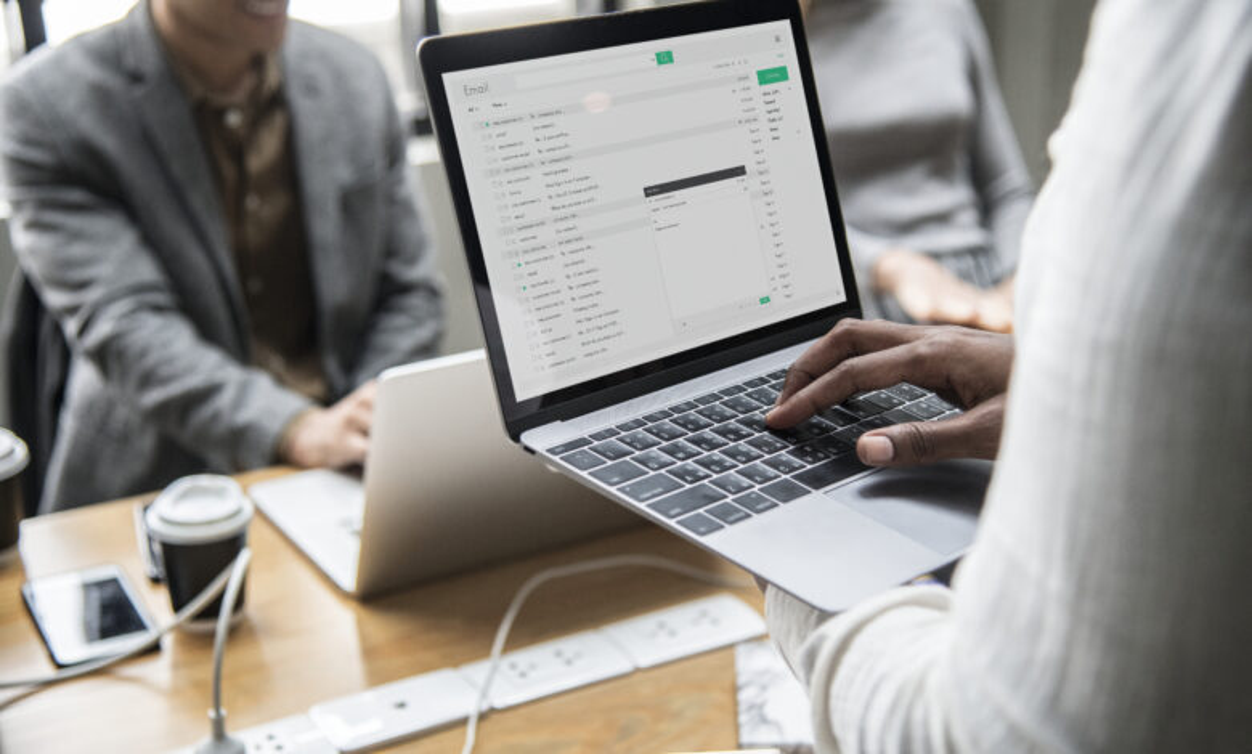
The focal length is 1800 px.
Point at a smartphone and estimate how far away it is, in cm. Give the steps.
Position in the image: (87, 613)
Edge pixels: (26, 605), (153, 624)
Size in the image = √((153 − 26)² + (624 − 605)²) = 128 px
Physical size ≈ 9.4 cm
Depth = focal length × physical size ÷ size in the image = 1800 × 9.4 ÷ 128 = 132.2 cm
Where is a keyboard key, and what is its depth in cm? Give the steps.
Position in the image: (830, 472)
Edge pixels: (793, 478), (865, 466)
Size in the image = √((865 − 793)² + (478 − 466)²) = 73 px
Physical size ≈ 4.5 cm
Depth = focal length × physical size ÷ size in the image = 1800 × 4.5 ÷ 73 = 111.0 cm
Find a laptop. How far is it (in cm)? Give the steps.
Position in the image: (432, 488)
Edge pixels: (262, 510), (638, 520)
Size in the image = √((638 − 262)² + (520 − 510)²) = 376 px
Physical size ≈ 27.7 cm
Depth = focal length × physical size ÷ size in the image = 1800 × 27.7 ÷ 376 = 132.6 cm
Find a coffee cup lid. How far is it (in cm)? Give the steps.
Position in the image: (199, 510)
Edge pixels: (145, 520), (251, 501)
Size in the image = √((251 − 145)² + (520 − 501)²) = 108 px
Physical size ≈ 7.8 cm
Depth = focal length × physical size ÷ size in the image = 1800 × 7.8 ÷ 108 = 130.0 cm
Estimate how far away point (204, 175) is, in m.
1.909
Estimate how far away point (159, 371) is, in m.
1.836
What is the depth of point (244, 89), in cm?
197.6
